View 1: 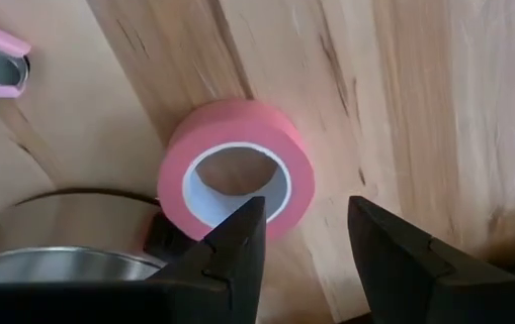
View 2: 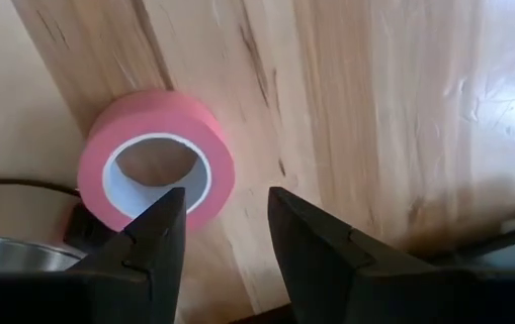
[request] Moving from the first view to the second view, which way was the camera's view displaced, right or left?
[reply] right
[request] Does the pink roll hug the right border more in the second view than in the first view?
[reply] no
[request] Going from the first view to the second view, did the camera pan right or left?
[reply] right
